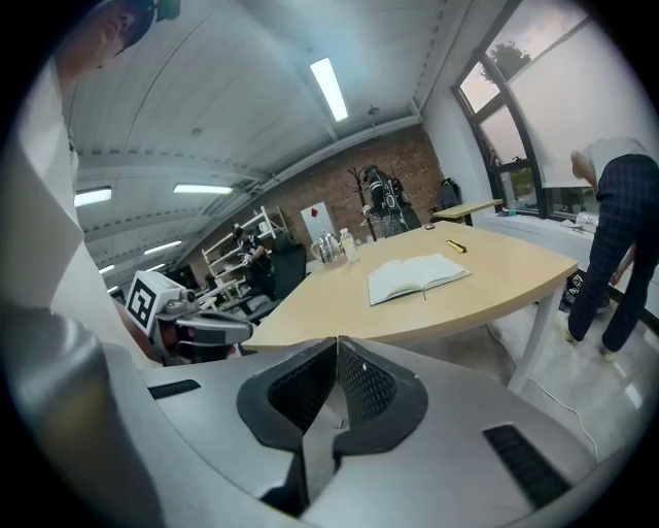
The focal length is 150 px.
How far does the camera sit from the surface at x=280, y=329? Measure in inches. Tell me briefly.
The surface at x=280, y=329 is at a depth of 18.3 inches.

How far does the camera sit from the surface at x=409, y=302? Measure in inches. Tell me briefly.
The surface at x=409, y=302 is at a depth of 14.2 inches.

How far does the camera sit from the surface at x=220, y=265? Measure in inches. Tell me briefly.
The surface at x=220, y=265 is at a depth of 165.1 inches.

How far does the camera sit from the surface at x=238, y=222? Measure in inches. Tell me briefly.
The surface at x=238, y=222 is at a depth of 164.6 inches.

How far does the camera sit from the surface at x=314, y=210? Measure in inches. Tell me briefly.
The surface at x=314, y=210 is at a depth of 118.3 inches.

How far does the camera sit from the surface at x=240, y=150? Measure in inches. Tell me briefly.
The surface at x=240, y=150 is at a depth of 84.8 inches.

